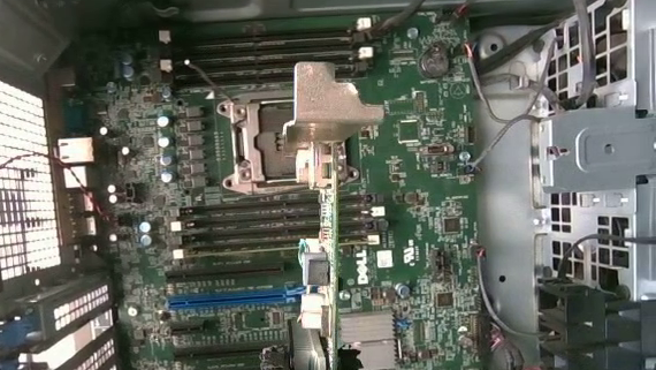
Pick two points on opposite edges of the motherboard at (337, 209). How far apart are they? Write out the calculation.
Physical size ≈ 28.1 cm
Opposite edges: (108, 221), (474, 203)
Size in the image = sqrt((474 - 108)^2 + (221 - 203)^2) = 366 px
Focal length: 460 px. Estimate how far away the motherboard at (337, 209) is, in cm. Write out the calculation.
Depth = focal length * physical size / size in the image = 460 * 28.1 / 366 = 35.3 cm
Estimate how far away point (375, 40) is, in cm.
33.4
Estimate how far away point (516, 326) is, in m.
0.371
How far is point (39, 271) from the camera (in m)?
0.282
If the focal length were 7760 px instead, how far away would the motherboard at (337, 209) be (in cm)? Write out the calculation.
Depth = focal length * physical size / size in the image = 7760 * 28.1 / 366 = 595.8 cm
